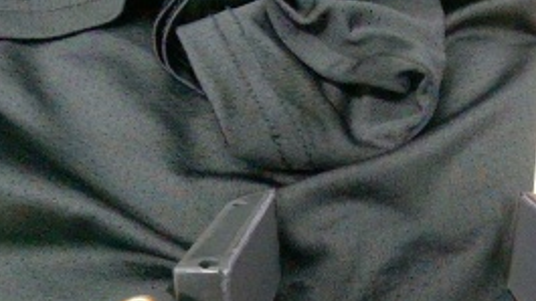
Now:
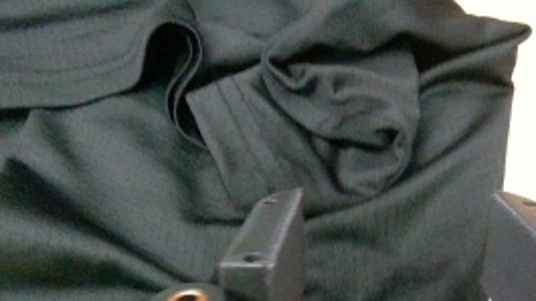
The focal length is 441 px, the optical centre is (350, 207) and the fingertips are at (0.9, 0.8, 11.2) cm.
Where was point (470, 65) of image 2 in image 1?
[501, 8]
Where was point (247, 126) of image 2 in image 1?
[248, 65]
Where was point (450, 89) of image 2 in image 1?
[478, 35]
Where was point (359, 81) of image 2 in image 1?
[377, 19]
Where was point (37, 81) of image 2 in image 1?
[2, 9]
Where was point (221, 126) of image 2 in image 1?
[218, 64]
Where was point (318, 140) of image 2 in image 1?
[329, 85]
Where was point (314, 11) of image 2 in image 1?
out of view
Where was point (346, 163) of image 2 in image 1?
[360, 113]
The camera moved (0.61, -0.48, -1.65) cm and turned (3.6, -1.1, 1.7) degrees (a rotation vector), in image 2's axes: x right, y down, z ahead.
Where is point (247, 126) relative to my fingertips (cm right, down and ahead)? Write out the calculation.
Match in image 1: (248, 65)
Lens distortion: small
With the camera's turn undone = (248, 65) rotated by (-3.6, 1.1, -1.7) degrees = (255, 98)
Shift in y = 98 - 126 = -28 px
Pixels from centre = 98 - 207 = -109 px
Depth = (focal length * move down - pixels from centre * move ahead) / shift = (441 * (-0.48) - (-109) * (-1.65)) / (-28) = (-211.68 - 179.85) / (-28) = -391.53 / (-28) = 14.0 cm
Right of the camera = (x - centre x) * depth / focal length = (247 - 350) * 14.0 / 441 = -3.3 cm
Down from the camera = (y - centre y) * depth / focal length = (126 - 207) * 14.0 / 441 = -2.6 cm
From the fingertips = (right, down, depth) - fingertips = (-3.3, -2.6, 14.0) - (0.9, 0.8, 11.2) = (-4.2, -3.4, 2.8) cm
If I closed now, would that point be between the fingertips? no
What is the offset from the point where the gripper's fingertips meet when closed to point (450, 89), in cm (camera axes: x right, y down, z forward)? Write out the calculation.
Match in image 1: (478, 35)
Lens distortion: small
With the camera's turn undone = (478, 35) rotated by (-3.6, 1.1, -1.7) degrees = (480, 62)
Shift in x = 480 - 450 = 30 px
Pixels from centre = 480 - 350 = 130 px
Depth = (focal length * move right - pixels from centre * move ahead) / shift = (441 * 0.61 - 130 * (-1.65)) / 30 = (269.01 - (-214.5)) / 30 = 483.51 / 30 = 16.1 cm
Right of the camera = (x - centre x) * depth / focal length = (450 - 350) * 16.1 / 441 = 3.7 cm
Down from the camera = (y - centre y) * depth / focal length = (89 - 207) * 16.1 / 441 = -4.3 cm
From the fingertips = (right, down, depth) - fingertips = (3.7, -4.3, 16.1) - (0.9, 0.8, 11.2) = (2.8, -5.1, 4.9) cm
If I closed now, would that point be between the fingertips? no
